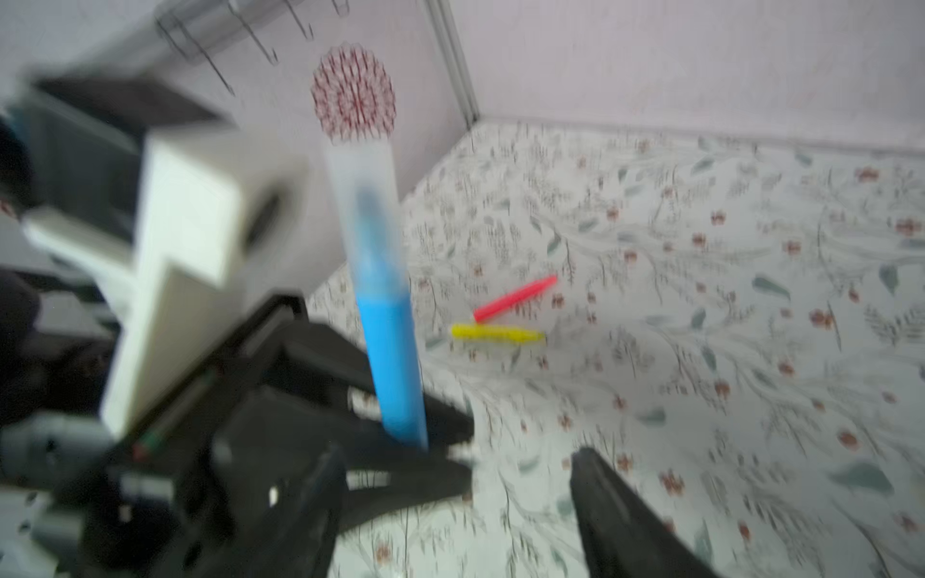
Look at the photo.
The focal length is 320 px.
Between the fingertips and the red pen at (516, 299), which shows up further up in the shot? The red pen at (516, 299).
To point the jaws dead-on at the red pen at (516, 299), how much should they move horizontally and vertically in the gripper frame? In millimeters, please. 78 to the right and 121 down
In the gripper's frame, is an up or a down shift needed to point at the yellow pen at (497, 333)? down
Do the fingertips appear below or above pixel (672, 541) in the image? Above.
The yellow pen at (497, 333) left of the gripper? No.
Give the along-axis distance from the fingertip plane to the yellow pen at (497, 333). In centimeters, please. 26.6
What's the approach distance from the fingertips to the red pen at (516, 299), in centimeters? 30.1
